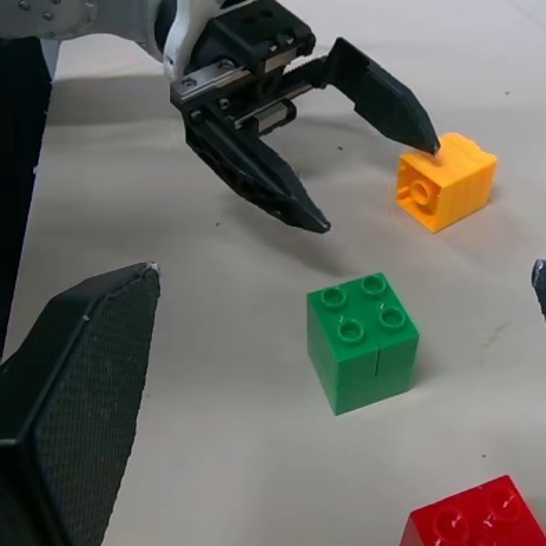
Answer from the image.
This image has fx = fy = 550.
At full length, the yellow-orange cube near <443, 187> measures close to 5 cm.
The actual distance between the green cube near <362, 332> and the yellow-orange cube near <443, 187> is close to 10 cm.
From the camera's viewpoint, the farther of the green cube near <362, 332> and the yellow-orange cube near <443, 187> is the yellow-orange cube.
